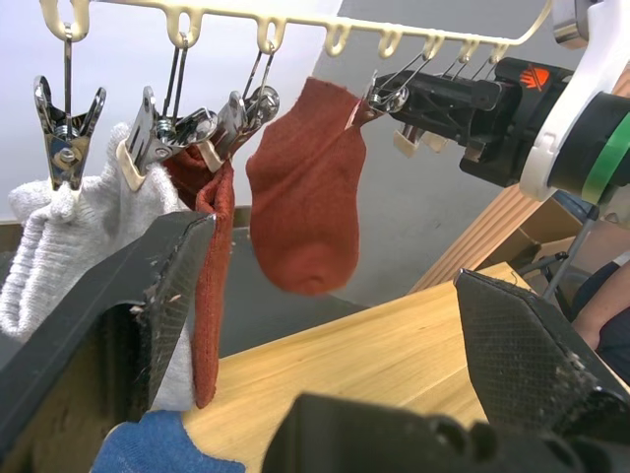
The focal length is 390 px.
Of the two, the surface at (349,353) and the surface at (293,14), the one nearest the camera is the surface at (293,14).
The surface at (140,281) is at a depth of 66 mm.
distance from the surface at (293,14) to the surface at (349,353) is roughly 314 mm
The distance separating the surface at (484,302) and the surface at (272,18) is roughly 133 mm.
In this image, the depth of the surface at (484,302) is roughly 93 mm.
In camera coordinates, the surface at (272,18) has a depth of 154 mm.
